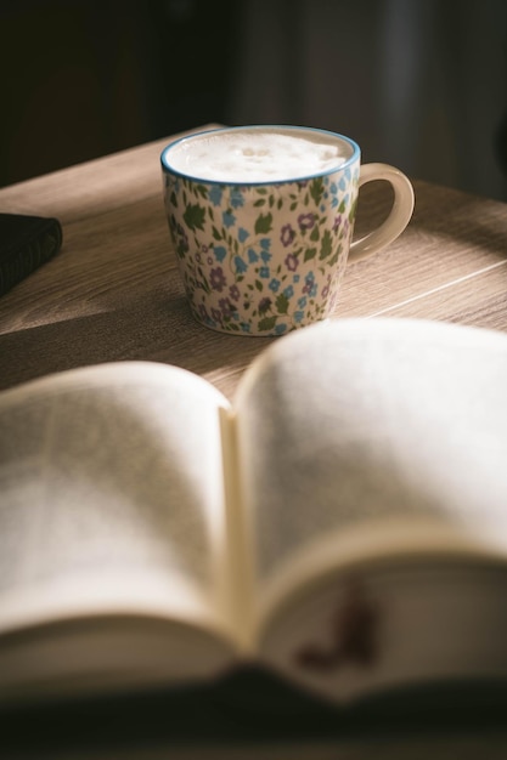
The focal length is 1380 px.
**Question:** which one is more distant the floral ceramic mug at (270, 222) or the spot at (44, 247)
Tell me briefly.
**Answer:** Farther: the spot at (44, 247)

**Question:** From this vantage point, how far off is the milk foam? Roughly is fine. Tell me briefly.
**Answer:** Around 647 millimeters.

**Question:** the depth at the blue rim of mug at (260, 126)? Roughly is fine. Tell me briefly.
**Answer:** Estimated at 674 millimeters.

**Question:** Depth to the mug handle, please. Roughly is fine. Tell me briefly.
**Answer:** The mug handle sits about 677 millimeters away.

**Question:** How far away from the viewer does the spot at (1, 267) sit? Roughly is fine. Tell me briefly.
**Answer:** 707 millimeters.

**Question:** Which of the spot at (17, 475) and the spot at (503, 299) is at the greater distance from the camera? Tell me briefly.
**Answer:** The spot at (503, 299) is further away.

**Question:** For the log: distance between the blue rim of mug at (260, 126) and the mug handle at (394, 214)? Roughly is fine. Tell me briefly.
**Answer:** Somewhere around 78 millimeters.

